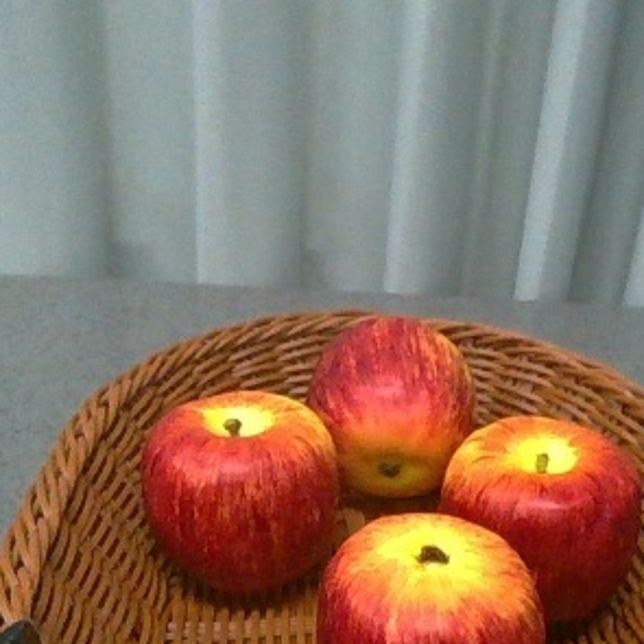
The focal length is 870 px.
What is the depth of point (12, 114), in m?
0.600
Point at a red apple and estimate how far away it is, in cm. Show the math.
Position in the image: (551, 483)
Endpoints: (482, 428), (626, 578)
Size in the image = √((626 − 482)² + (578 − 428)²) = 208 px
Actual size ≈ 7.0 cm
Depth = focal length × actual size ÷ size in the image = 870 × 7.0 ÷ 208 = 29.3 cm
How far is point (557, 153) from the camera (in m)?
0.600
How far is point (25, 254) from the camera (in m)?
0.651
